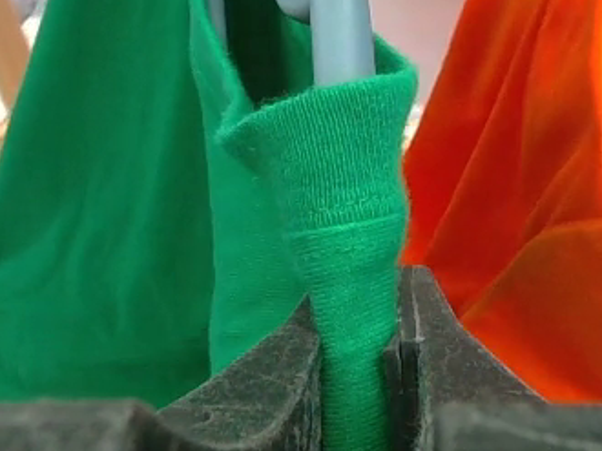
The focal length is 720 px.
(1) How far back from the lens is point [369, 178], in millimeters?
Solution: 102 millimeters
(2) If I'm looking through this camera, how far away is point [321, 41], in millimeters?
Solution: 109 millimeters
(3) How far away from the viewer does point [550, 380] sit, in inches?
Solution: 13.4 inches
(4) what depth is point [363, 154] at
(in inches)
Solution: 4.0 inches
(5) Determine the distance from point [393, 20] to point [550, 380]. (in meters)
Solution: 0.523 meters
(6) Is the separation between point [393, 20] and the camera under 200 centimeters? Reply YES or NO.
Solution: YES
